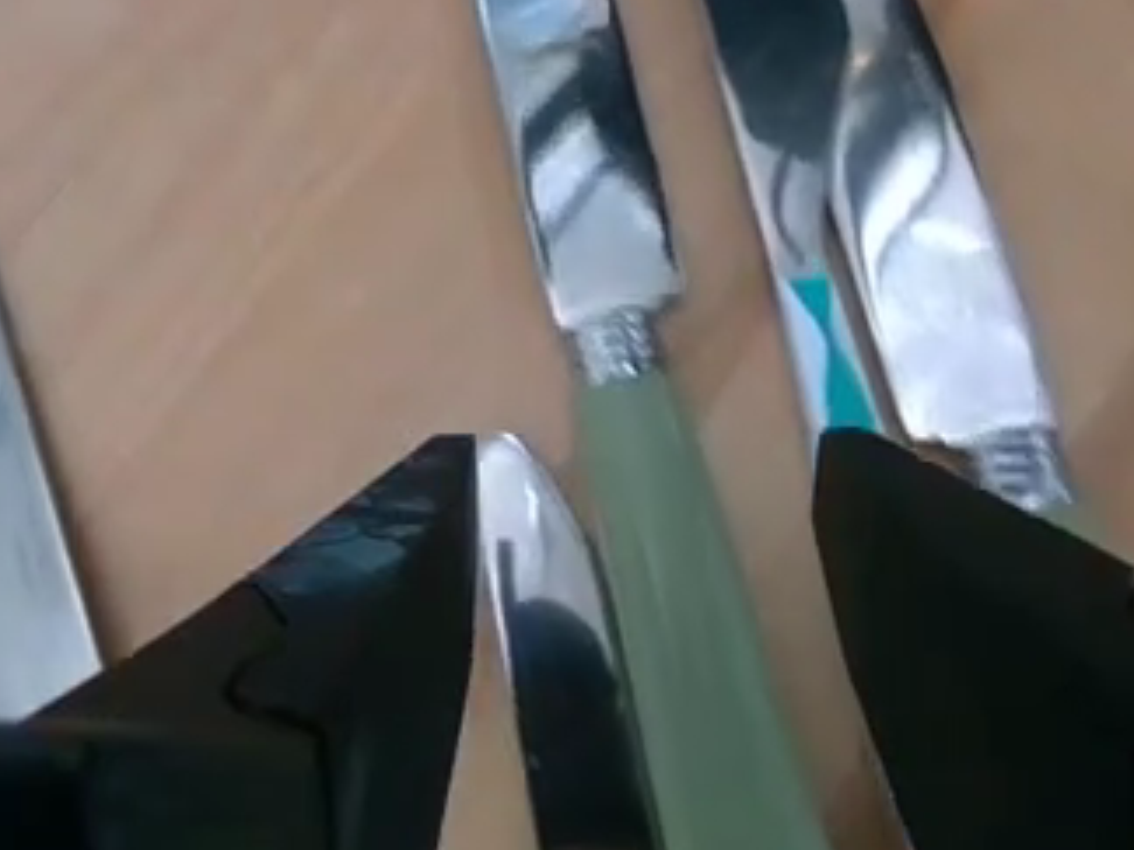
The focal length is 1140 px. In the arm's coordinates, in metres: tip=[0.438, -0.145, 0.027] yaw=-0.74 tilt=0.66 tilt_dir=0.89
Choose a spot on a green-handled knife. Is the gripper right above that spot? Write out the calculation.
Green-handled knife: at (698, 669)
Going straight down, the gripper lands at: (631, 515)
Error right in the picture ≈ 0.008 m
Error up in the picture ≈ -0.017 m
Picture right, in the arm's axes = (cos(yaw), sin(yaw)) = (cos(-0.74), sin(-0.74)) = (0.738, -0.674)
Picture up, in the arm's axes = (-sin(yaw), cos(yaw)) = (0.674, 0.738)
Move = error right × picture right + error up × picture up = 0.008 × (0.738, -0.674) + (-0.017) × (0.674, 0.738) = (-0.006, -0.018) m
New position = tip + move = (0.438, -0.145) + (-0.006, -0.018) = (0.432, -0.163) m
Length of the move = √((-0.006)² + (-0.018)²) = 0.019 m
Lined up (within 0.02 m)? 0.019 < 0.02, so yes
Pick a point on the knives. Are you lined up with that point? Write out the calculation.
Knives: at (544, 40)
Going straight down, the gripper lands at: (631, 515)
Error right in the picture ≈ -0.010 m
Error up in the picture ≈ 0.066 m
Picture right, in the arm's axes = (cos(yaw), sin(yaw)) = (cos(-0.74), sin(-0.74)) = (0.738, -0.674)
Picture up, in the arm's axes = (-sin(yaw), cos(yaw)) = (0.674, 0.738)
Move = error right × picture right + error up × picture up = -0.010 × (0.738, -0.674) + 0.066 × (0.674, 0.738) = (0.037, 0.055) m
New position = tip + move = (0.438, -0.145) + (0.037, 0.055) = (0.475, -0.090) m
Length of the move = √(0.037² + 0.055²) = 0.066 m
Lined up (within 0.02 m)? 0.066 ≥ 0.02, so no
